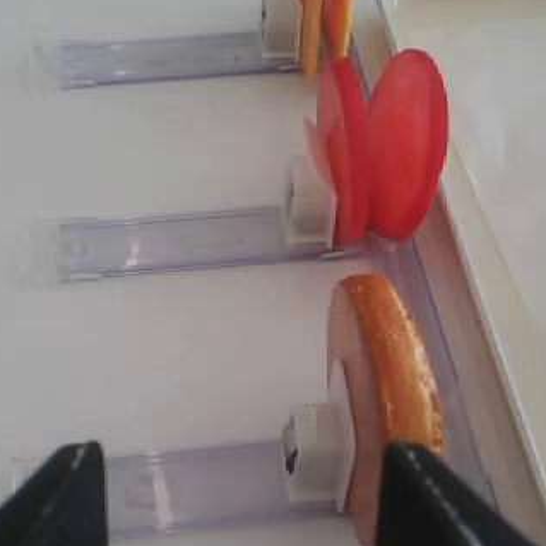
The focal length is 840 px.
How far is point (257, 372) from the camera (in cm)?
36.3
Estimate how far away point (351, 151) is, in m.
0.34
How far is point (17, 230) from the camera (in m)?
0.41
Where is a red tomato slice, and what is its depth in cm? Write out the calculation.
Position in the image: (408, 110)
Edge pixels: (407, 50), (407, 237)
Size in the image = 237 − 50 = 187 px
Actual size ≈ 8.1 cm
Depth = focal length × actual size / size in the image = 840 × 8.1 / 187 = 36.4 cm
